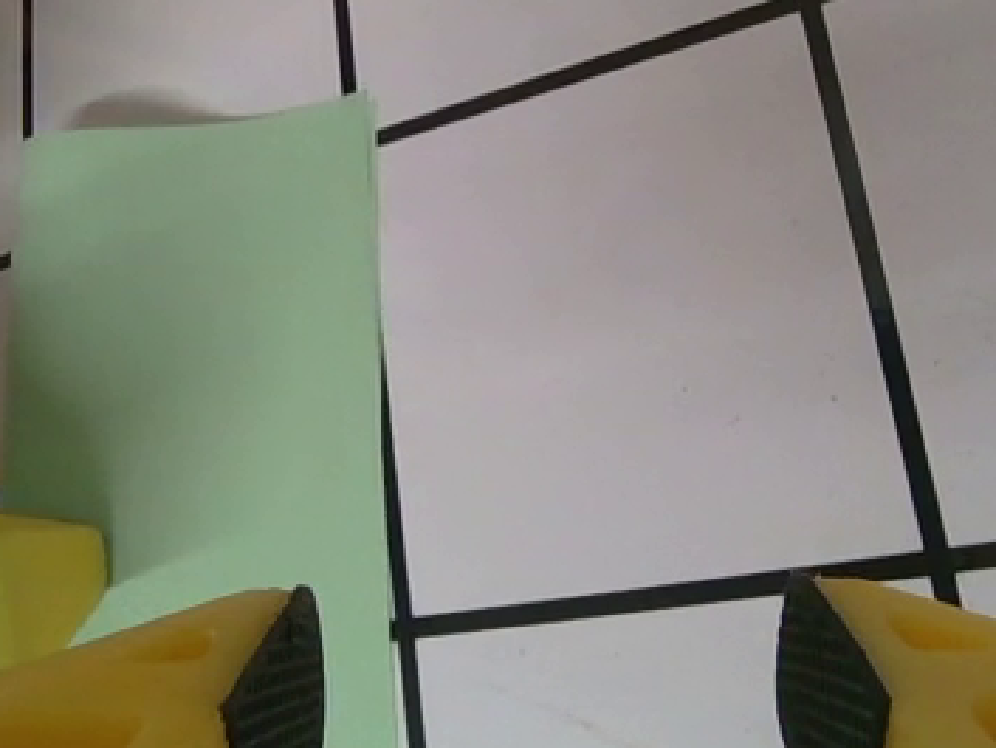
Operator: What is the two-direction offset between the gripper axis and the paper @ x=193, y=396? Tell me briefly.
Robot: Move 7.7 cm to the left and 7.1 cm down.
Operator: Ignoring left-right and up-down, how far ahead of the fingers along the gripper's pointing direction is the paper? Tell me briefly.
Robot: Approximately 13.7 cm.
